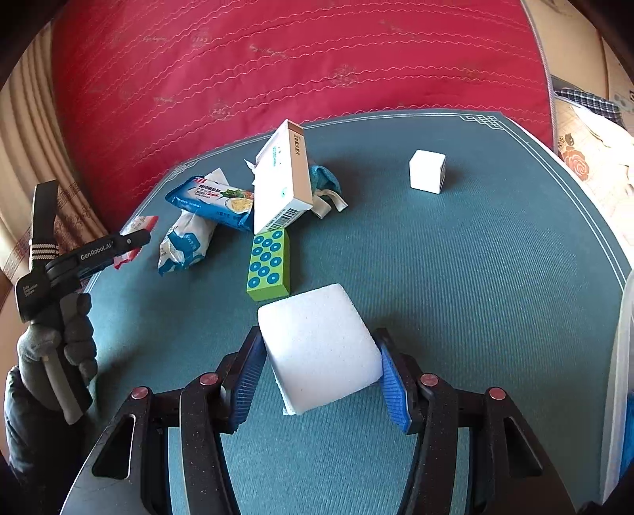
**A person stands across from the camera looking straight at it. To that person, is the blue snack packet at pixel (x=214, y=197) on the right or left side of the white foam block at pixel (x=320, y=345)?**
Right

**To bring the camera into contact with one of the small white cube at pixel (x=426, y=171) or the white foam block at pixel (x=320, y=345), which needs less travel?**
The white foam block

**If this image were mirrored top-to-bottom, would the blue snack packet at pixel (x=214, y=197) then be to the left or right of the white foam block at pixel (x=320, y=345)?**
Left

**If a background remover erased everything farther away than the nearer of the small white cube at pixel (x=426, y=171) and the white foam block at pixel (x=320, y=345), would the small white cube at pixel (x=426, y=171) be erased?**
Yes

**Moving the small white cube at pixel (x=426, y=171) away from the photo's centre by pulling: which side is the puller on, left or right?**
Right

